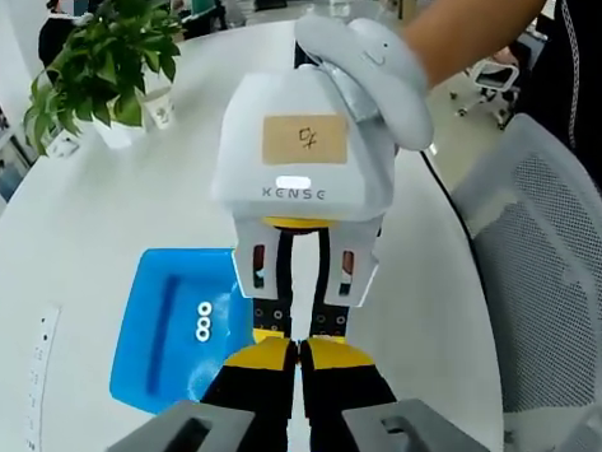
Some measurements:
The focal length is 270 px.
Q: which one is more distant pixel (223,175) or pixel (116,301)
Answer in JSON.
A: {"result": "pixel (116,301)"}
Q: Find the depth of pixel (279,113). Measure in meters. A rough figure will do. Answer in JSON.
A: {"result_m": 0.08}
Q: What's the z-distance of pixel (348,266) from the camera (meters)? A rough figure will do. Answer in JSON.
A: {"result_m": 0.15}
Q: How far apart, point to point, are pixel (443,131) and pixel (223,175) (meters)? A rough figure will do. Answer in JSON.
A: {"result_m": 2.03}
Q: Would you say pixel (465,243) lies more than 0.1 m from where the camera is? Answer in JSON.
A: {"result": true}
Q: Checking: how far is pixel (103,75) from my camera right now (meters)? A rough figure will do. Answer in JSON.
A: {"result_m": 0.29}
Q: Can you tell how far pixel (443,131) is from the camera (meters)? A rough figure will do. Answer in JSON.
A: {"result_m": 1.68}
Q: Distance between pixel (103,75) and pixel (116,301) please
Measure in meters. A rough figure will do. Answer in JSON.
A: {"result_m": 0.34}
